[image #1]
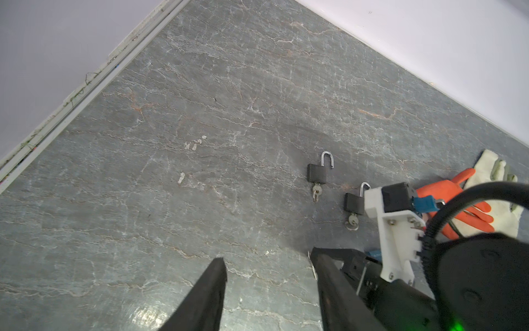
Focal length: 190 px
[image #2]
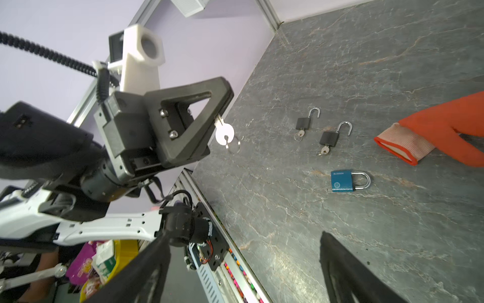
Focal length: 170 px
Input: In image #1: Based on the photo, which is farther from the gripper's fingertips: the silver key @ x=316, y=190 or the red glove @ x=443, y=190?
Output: The red glove.
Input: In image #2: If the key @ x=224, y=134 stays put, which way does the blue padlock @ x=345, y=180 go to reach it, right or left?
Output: Left.
